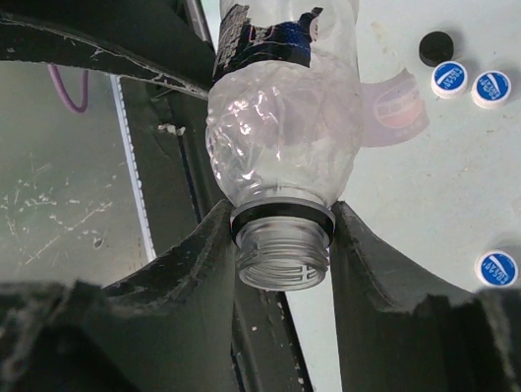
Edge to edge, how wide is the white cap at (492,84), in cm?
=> 3.0 cm.
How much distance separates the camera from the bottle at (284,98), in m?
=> 0.124 m.
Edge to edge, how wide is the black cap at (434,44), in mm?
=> 29 mm.
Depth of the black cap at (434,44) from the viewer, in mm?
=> 375 mm.
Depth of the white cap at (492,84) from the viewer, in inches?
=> 13.7 in.
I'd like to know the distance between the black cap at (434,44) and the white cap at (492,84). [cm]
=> 6.1 cm.
